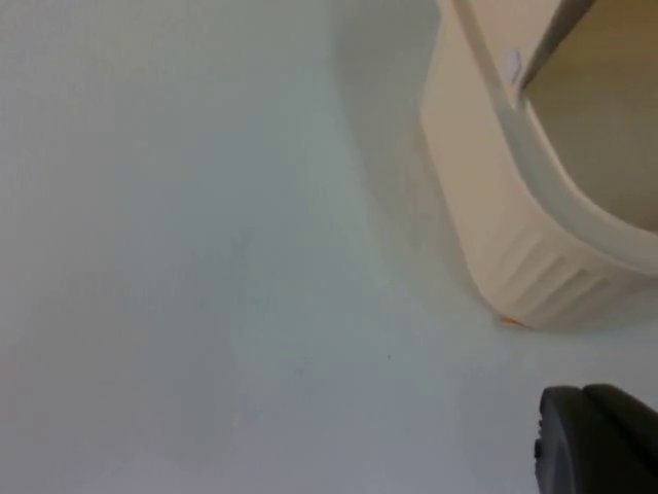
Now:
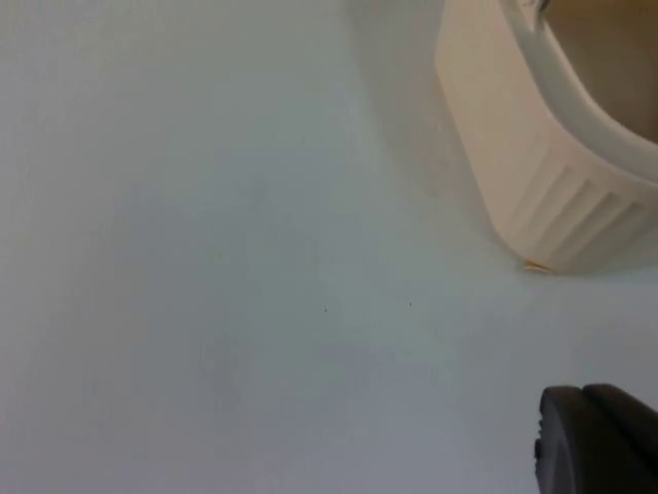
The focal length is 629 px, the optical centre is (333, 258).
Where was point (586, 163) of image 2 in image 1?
[561, 240]
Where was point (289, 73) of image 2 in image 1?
[279, 122]
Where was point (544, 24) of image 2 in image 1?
[526, 102]
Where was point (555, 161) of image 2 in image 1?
[532, 233]
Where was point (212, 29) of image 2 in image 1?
[205, 75]
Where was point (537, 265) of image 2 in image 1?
[514, 320]
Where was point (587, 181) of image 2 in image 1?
[562, 255]
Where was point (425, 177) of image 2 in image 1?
[408, 230]
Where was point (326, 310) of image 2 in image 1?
[308, 360]
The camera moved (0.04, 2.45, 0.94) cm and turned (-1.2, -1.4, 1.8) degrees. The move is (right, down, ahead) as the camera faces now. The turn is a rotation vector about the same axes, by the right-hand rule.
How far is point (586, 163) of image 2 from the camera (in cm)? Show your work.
Match in image 1: (561, 240)
Lens distortion: small
With the camera's turn undone = (561, 240) rotated by (1.2, 1.4, -1.8) degrees = (578, 219)
Shift in y = 219 − 163 = 56 px
Pixels from centre = 219 − 258 = -39 px
Depth = (focal length × move down − pixels from centre × move ahead) / shift = (629 × 2.45 − (-39) × 0.94) / 56 = (1541.05 − (-36.66)) / 56 = 1577.71 / 56 = 28.2 cm
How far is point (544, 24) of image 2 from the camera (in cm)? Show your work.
Match in image 1: (526, 102)
Lens distortion: small
With the camera's turn undone = (526, 102) rotated by (1.2, 1.4, -1.8) degrees = (539, 80)
Shift in y = 80 − 24 = 56 px
Pixels from centre = 80 − 258 = -178 px
Depth = (focal length × move down − pixels from centre × move ahead) / shift = (629 × 2.45 − (-178) × 0.94) / 56 = (1541.05 − (-167.32)) / 56 = 1708.37 / 56 = 30.5 cm
